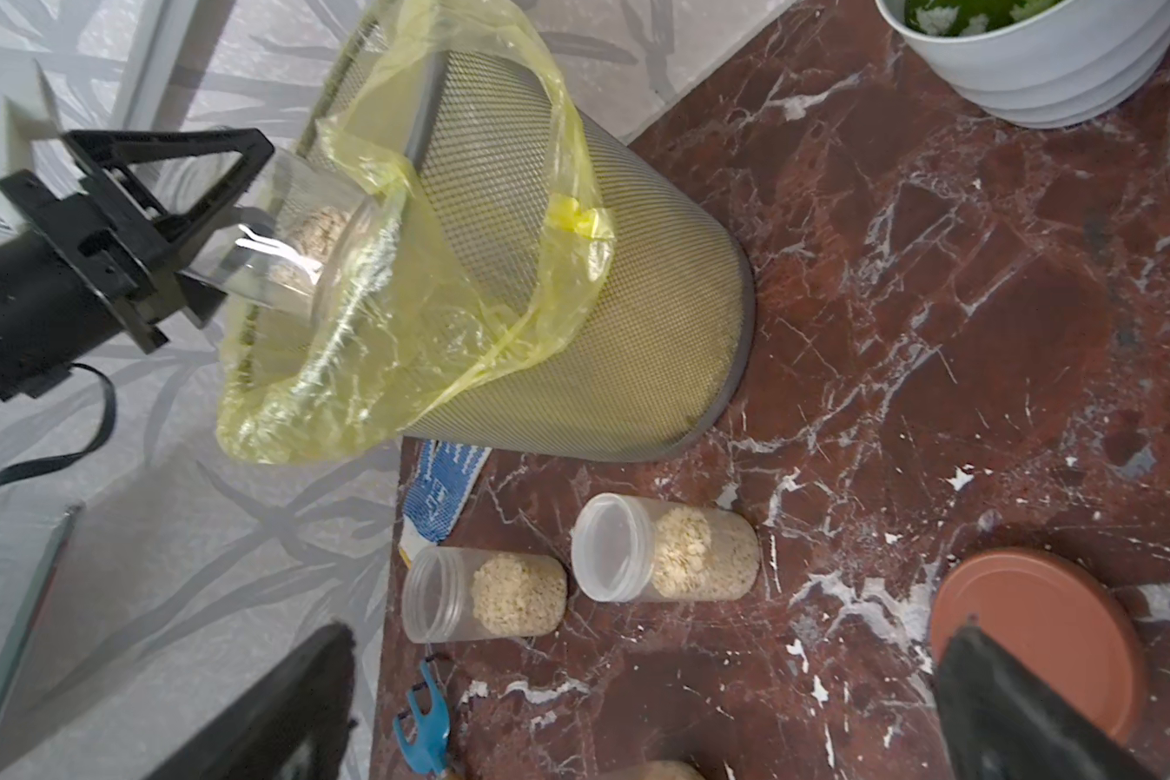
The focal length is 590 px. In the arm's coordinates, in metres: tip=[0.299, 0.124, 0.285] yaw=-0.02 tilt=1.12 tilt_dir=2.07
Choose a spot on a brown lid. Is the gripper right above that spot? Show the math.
Brown lid: pixel (1040, 604)
Where the gripper would land: (1064, 630)
Error right in the image ≈ -0.007 m
Error up in the image ≈ 0.010 m
Image right, in the arm's axes = (cos(yaw), sin(yaw)) = (cos(-0.02), sin(-0.02)) = (1.000, -0.020)
Image up, in the arm's axes = (-sin(yaw), cos(yaw)) = (0.020, 1.000)
Move = error right · image right + error up · image up = -0.007 · (1.000, -0.020) + 0.010 · (0.020, 1.000) = (-0.007, 0.010) m
Target = tip + move = (0.299, 0.124) + (-0.007, 0.010) = (0.292, 0.134) m
Length of the move = √((-0.007)² + 0.010²) = 0.012 m
Lined up (within 0.02 m)? 0.012 < 0.02, so yes
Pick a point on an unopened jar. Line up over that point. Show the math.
Unopened jar: pixel (652, 550)
Where the gripper would land: (1064, 630)
Error right in the image ≈ -0.167 m
Error up in the image ≈ 0.035 m
Image right, in the arm's axes = (cos(yaw), sin(yaw)) = (cos(-0.02), sin(-0.02)) = (1.000, -0.020)
Image up, in the arm's axes = (-sin(yaw), cos(yaw)) = (0.020, 1.000)
Move = error right · image right + error up · image up = -0.167 · (1.000, -0.020) + 0.035 · (0.020, 1.000) = (-0.166, 0.038) m
Target = tip + move = (0.299, 0.124) + (-0.166, 0.038) = (0.133, 0.162) m
Length of the move = √((-0.166)² + 0.038²) = 0.170 m
Lined up before moving (within 0.02 m)? 0.170 ≥ 0.02, so no
